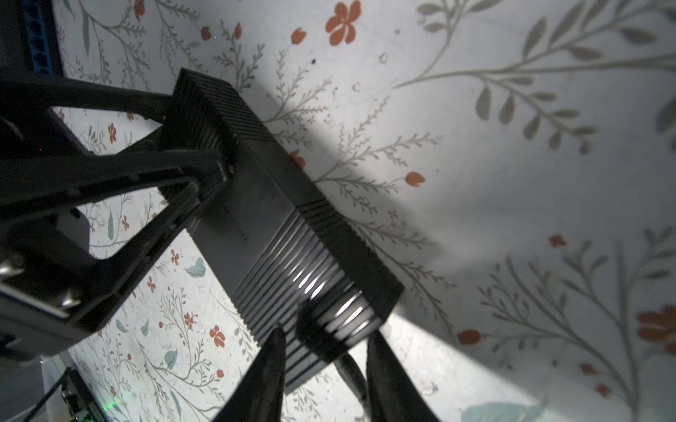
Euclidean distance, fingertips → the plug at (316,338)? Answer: 3 millimetres.
